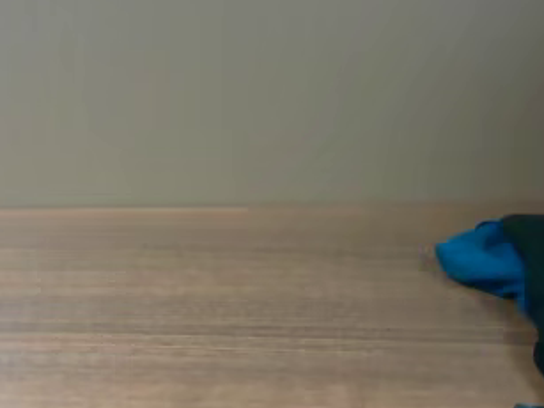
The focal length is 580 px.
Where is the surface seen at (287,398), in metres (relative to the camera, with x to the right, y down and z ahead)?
(0.010, 0.125, 0.366)

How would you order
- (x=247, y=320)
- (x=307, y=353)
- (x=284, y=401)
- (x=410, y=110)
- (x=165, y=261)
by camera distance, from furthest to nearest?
(x=410, y=110), (x=165, y=261), (x=247, y=320), (x=307, y=353), (x=284, y=401)

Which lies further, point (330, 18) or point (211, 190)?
point (211, 190)

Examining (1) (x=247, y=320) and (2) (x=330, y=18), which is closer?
(1) (x=247, y=320)

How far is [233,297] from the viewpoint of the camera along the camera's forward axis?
472mm

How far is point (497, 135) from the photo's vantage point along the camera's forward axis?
60.3 cm

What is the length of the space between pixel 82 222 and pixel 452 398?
404 millimetres

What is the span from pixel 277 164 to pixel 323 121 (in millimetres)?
66

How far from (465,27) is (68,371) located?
0.458m

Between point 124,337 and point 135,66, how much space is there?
27.3cm

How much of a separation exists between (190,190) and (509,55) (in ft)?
1.132

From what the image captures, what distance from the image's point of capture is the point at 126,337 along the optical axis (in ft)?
1.379

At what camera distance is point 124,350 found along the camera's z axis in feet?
1.336

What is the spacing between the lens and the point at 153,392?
36.7cm

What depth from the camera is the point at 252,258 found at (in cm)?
53.1

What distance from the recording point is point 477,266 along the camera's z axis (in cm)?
48.0

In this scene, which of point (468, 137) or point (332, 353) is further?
point (468, 137)

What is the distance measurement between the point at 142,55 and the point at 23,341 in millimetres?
289

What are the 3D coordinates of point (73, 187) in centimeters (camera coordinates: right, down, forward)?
(-21.6, -1.8, 61.6)

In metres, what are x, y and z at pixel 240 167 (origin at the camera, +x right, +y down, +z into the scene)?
(-0.035, -0.038, 0.610)

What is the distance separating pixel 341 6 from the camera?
541 millimetres

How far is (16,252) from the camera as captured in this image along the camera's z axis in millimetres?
537

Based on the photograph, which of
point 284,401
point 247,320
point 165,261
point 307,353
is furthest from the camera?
point 165,261
